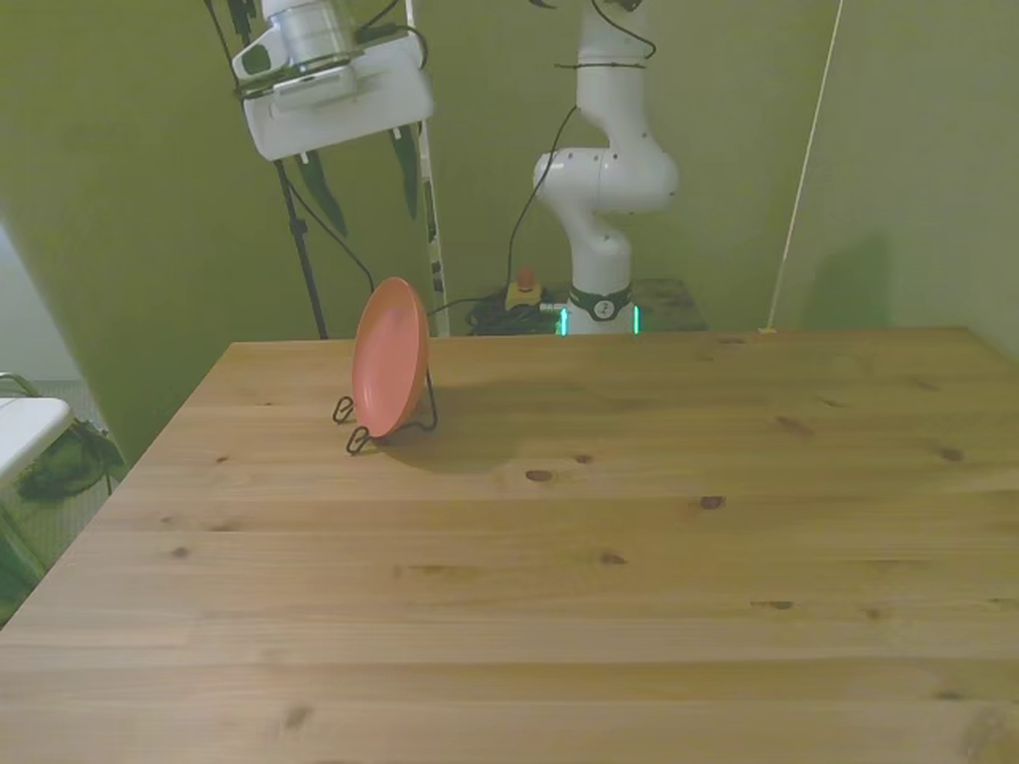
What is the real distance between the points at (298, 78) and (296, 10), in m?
0.068
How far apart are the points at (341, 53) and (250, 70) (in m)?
0.094
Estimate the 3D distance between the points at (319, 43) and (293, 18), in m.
0.030
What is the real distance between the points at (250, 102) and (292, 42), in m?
0.084
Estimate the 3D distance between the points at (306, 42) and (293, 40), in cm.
1.3
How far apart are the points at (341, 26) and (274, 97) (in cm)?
10.6
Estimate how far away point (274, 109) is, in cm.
65.7
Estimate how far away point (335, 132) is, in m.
0.663
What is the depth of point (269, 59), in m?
0.617
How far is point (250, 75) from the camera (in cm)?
62.9
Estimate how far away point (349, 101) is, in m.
0.648
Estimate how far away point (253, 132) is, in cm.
66.4
